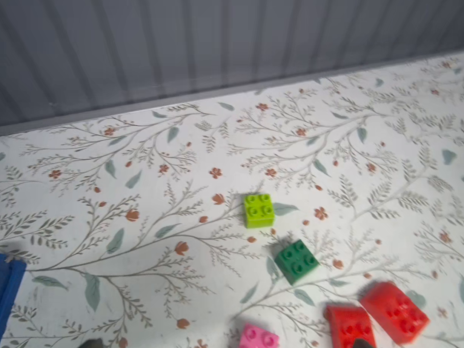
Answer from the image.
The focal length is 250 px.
Q: Putting the lime green brick at pixel (257, 204) and the red lego brick at pixel (388, 304) in a lunchbox without changing their sideways order in the image, on which side does the lime green brick at pixel (257, 204) end up: left or right?
A: left
Q: Turn the photo upside down with a half-turn. Is the red lego brick at pixel (388, 304) then to the right or left of the pink brick at pixel (257, 345)?
A: left
